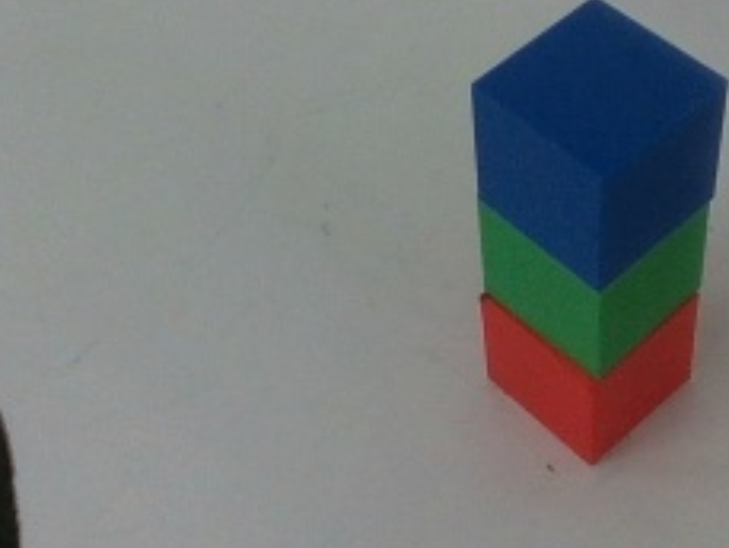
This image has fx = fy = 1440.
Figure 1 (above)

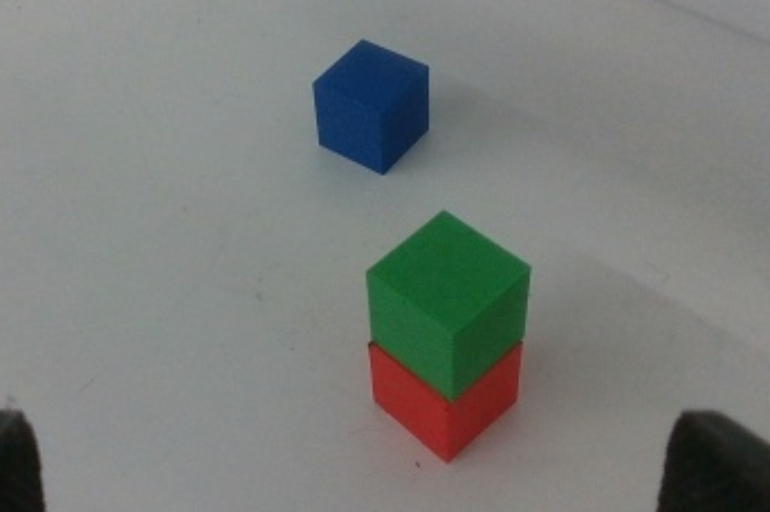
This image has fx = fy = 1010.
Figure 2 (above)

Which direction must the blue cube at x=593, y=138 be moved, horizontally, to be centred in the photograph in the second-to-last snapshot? left
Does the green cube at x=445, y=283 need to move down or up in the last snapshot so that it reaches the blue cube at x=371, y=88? up
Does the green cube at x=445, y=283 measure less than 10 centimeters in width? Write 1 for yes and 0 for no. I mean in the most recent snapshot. 1
